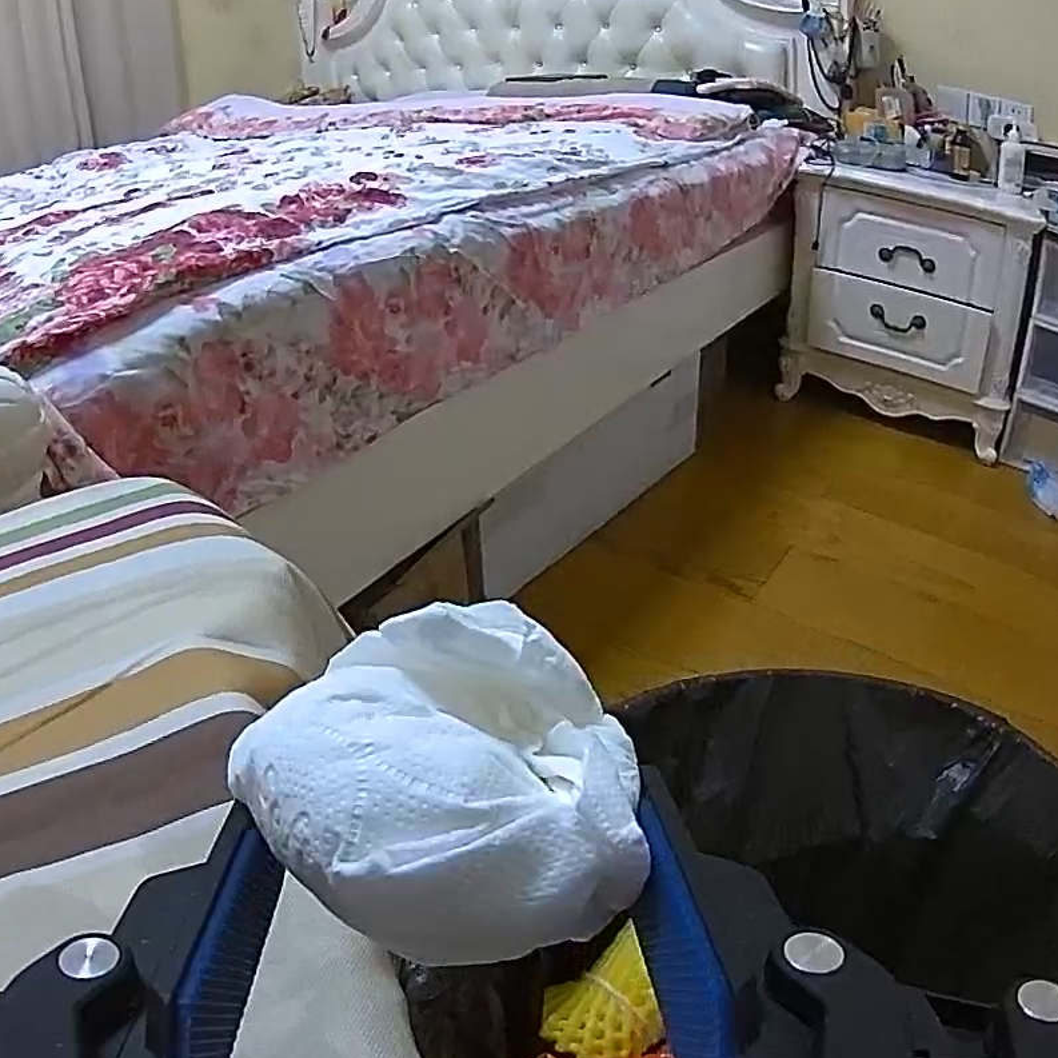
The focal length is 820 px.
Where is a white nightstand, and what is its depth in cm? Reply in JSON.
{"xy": [905, 287], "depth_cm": 140.2}
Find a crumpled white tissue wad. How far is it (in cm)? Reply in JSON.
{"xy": [438, 781], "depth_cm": 9.1}
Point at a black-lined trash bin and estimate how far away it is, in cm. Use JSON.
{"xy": [905, 767], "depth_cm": 28.8}
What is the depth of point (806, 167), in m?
1.40
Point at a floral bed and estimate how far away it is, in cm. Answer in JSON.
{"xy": [278, 274], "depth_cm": 69.0}
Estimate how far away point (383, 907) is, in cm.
8.7
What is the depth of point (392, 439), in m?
0.86
